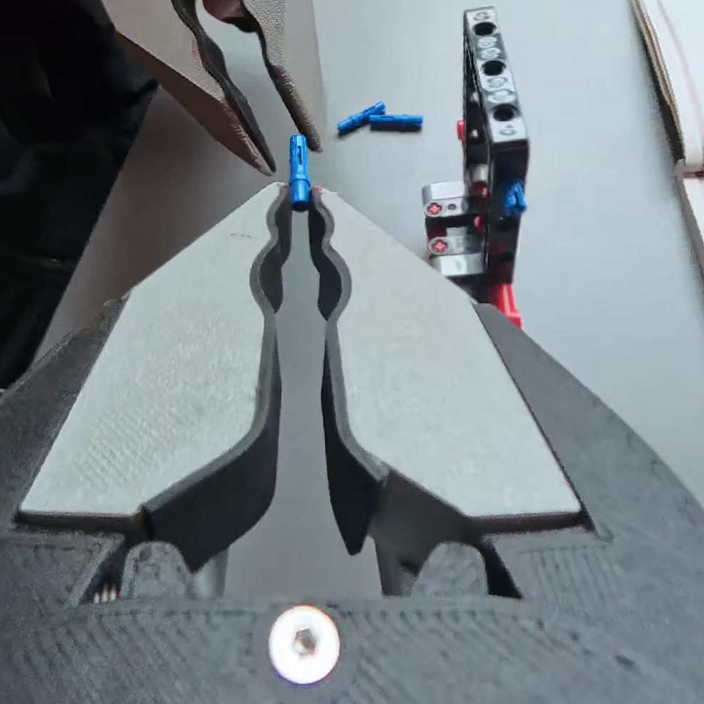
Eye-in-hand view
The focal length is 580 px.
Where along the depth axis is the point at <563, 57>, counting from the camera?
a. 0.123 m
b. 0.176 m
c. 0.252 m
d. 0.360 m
c.
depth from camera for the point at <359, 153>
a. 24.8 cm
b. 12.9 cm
a.
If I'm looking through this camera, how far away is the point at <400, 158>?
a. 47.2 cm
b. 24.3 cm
b.
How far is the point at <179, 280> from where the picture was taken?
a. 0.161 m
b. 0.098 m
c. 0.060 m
b.
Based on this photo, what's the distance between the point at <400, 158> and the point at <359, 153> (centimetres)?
1.9 cm
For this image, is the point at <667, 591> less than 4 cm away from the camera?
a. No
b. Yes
a.
